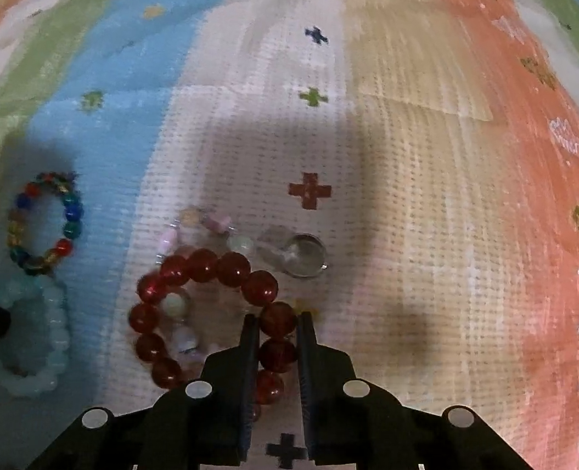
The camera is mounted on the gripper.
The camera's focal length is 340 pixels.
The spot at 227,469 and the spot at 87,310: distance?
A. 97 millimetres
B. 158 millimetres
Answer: A. 97 millimetres
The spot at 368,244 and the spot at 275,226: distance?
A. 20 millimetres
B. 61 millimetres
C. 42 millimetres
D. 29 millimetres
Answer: C. 42 millimetres
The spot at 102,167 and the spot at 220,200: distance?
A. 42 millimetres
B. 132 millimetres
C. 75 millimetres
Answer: C. 75 millimetres
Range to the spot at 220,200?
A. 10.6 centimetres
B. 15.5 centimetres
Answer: B. 15.5 centimetres
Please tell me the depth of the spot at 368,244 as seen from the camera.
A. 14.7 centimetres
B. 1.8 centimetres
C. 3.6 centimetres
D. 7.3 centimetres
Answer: A. 14.7 centimetres
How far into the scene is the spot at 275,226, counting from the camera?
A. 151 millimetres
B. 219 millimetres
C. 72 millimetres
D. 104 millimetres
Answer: A. 151 millimetres
